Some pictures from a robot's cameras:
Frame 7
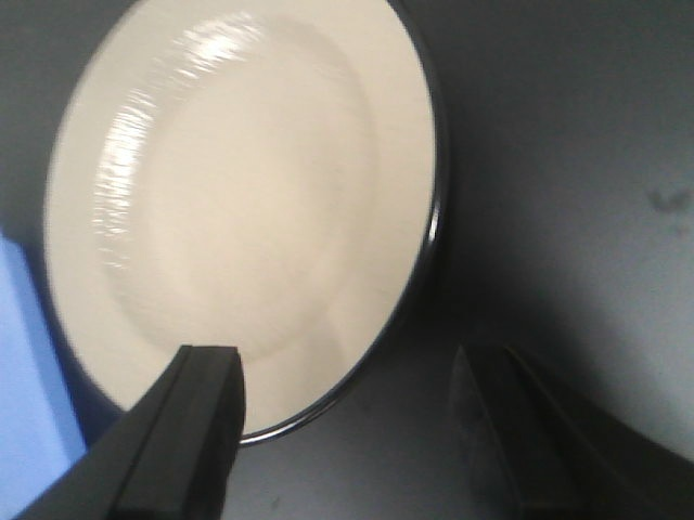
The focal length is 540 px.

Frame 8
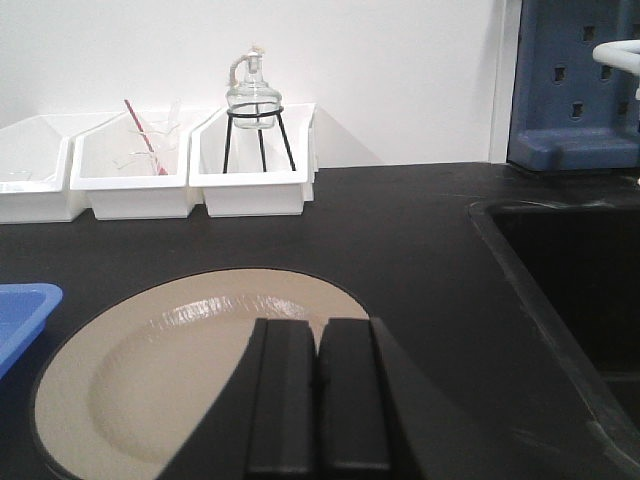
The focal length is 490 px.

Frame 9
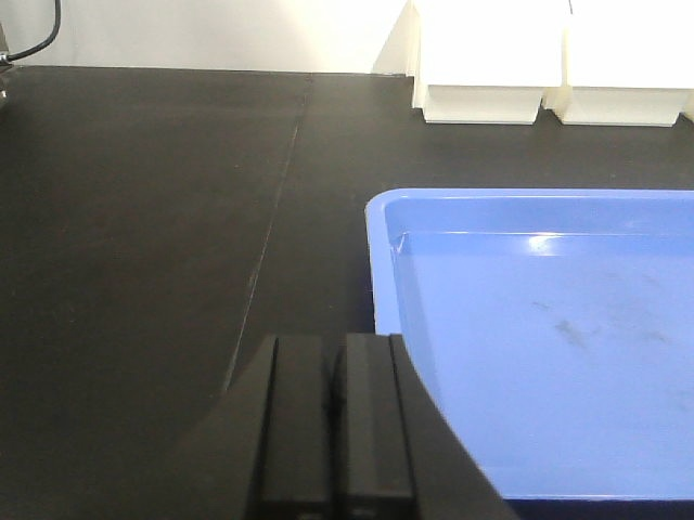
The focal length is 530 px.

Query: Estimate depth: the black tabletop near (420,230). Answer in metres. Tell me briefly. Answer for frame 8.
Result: 0.611 m.
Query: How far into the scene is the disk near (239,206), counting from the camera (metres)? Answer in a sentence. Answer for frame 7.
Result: The depth is 0.260 m.
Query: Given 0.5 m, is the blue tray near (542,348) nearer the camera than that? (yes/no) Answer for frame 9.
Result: Yes.
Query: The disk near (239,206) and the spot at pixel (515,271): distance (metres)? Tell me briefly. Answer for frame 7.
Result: Around 0.132 m.
